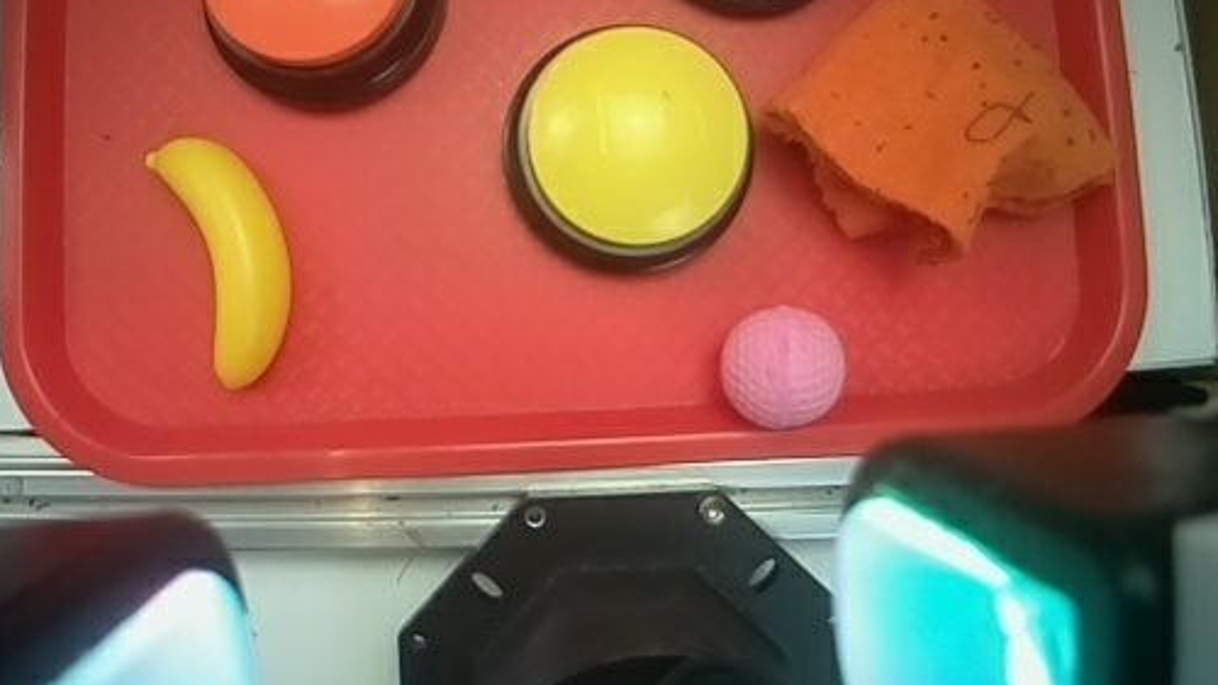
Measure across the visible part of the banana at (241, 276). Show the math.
Actual size ≈ 8.0 cm
Opposite edges: (196, 140), (270, 362)
Apparent size = √((270 − 196)² + (362 − 140)²) = 234 px
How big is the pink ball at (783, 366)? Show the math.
Actual size ≈ 4.1 cm
Opposite edges: (722, 377), (845, 357)
Apparent size = √((845 − 722)² + (377 − 357)²) = 125 px
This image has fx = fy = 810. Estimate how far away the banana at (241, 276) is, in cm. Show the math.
Distance from the camera = focal length × actual size / apparent size = 810 × 8.0 / 234 = 27.7 cm
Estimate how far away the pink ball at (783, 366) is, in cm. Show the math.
Distance from the camera = focal length × actual size / apparent size = 810 × 4.1 / 125 = 26.6 cm
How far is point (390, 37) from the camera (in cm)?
26.4
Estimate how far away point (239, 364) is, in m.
0.27
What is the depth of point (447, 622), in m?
0.26
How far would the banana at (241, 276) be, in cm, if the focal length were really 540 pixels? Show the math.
Distance from the camera = focal length × actual size / apparent size = 540 × 8.0 / 234 = 18.5 cm
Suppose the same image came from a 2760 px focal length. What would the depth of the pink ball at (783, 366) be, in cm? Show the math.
Distance from the camera = focal length × actual size / apparent size = 2760 × 4.1 / 125 = 90.5 cm
